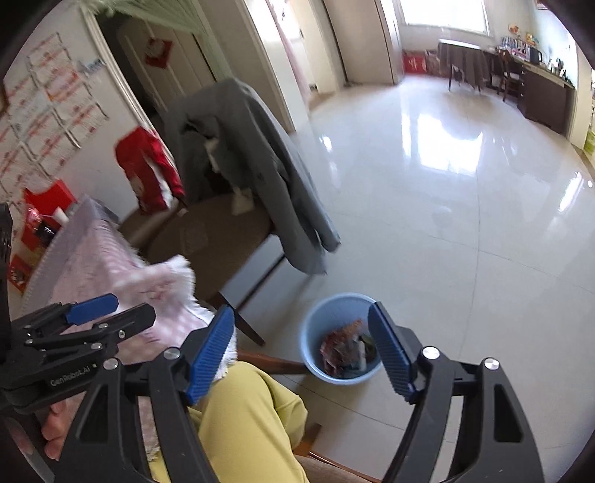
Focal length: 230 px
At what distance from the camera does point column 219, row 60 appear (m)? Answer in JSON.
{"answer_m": 1.404}
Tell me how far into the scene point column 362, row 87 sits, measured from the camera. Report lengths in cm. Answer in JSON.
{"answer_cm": 239.9}
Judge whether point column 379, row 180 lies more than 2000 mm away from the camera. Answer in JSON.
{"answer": false}
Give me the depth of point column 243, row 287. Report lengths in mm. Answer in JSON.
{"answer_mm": 1019}
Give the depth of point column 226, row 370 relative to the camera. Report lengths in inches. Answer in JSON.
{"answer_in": 12.8}
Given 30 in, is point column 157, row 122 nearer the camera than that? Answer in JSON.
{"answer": false}
